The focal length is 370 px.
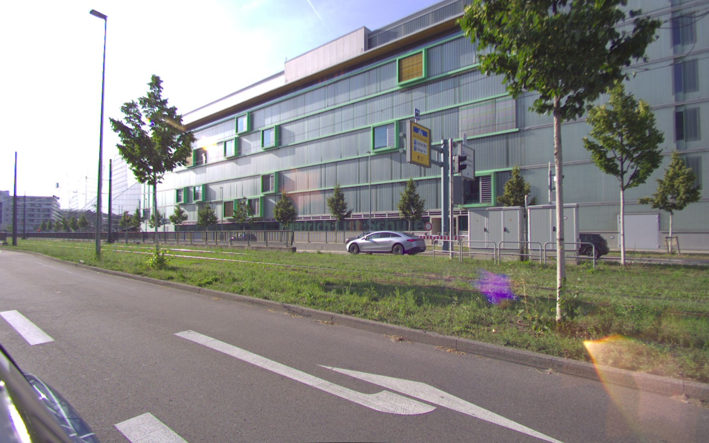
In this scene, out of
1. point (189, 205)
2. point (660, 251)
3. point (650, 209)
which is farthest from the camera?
point (189, 205)

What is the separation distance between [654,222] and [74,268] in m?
37.2

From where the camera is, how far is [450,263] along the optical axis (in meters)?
15.5

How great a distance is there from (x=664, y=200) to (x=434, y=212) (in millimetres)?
20100

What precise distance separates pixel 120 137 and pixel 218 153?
6085 cm

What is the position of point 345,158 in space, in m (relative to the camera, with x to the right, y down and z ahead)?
(-0.48, -8.11, 49.47)

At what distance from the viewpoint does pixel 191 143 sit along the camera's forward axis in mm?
13220

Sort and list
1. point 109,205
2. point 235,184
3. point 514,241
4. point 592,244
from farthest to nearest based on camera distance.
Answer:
point 235,184 → point 109,205 → point 514,241 → point 592,244

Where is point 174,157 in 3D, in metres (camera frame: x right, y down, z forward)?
(-6.13, -2.16, 12.96)

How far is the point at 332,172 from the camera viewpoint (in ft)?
166

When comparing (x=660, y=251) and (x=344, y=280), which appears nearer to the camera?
(x=344, y=280)

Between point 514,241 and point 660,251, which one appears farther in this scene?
point 660,251

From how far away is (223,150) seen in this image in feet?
222

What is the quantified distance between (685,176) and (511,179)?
13.6 metres

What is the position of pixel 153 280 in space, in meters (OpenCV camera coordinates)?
(-5.14, 1.55, 9.67)

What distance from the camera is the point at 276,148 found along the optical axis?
191 feet

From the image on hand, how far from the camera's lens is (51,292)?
885 cm

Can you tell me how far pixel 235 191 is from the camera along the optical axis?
6578cm

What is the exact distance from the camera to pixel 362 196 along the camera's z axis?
47249 mm

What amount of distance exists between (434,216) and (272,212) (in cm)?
2868

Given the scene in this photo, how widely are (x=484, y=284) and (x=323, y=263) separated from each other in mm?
7575

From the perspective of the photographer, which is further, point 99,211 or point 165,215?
point 165,215

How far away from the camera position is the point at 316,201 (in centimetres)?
5254
